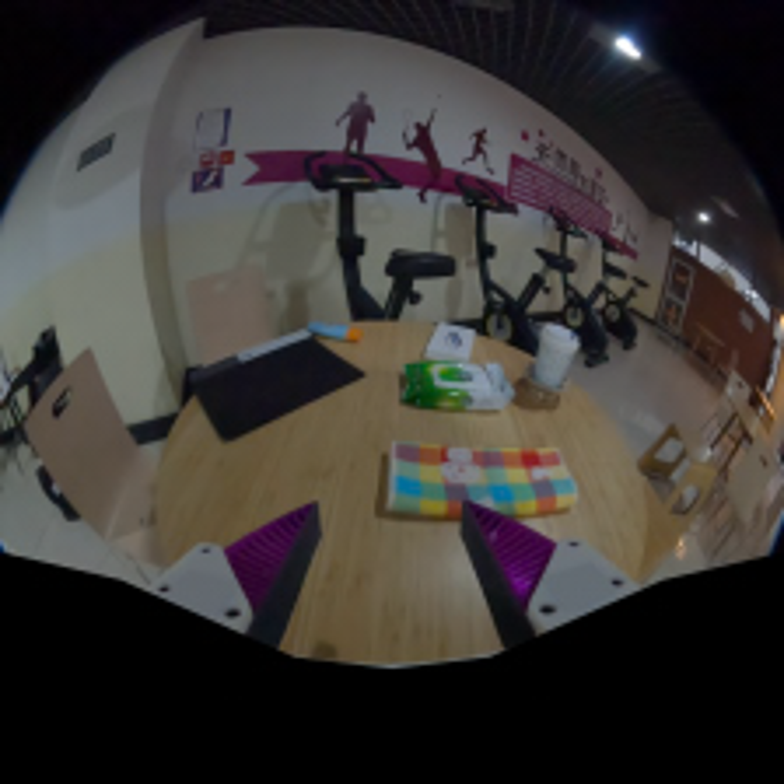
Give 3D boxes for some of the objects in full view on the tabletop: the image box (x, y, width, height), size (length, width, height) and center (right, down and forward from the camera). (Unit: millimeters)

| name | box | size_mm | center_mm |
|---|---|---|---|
| colorful checkered cloth | [388, 441, 190, 81] | [281, 119, 28] | [136, 130, 418] |

